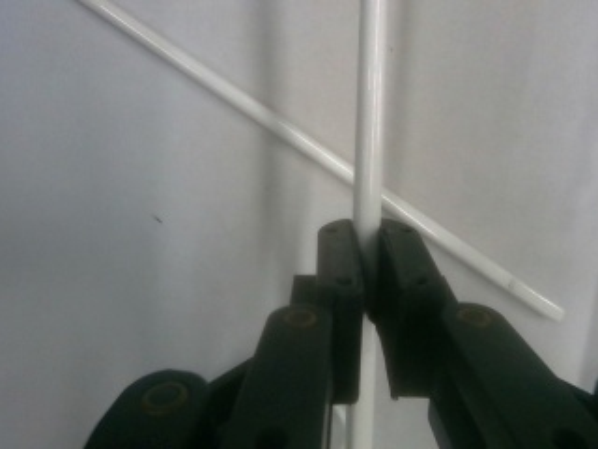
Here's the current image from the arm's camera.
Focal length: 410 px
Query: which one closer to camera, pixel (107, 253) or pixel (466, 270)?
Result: pixel (107, 253)
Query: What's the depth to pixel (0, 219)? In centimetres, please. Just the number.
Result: 13.0
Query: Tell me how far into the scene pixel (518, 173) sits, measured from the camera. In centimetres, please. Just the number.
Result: 15.7
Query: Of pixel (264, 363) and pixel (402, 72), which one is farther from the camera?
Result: pixel (402, 72)
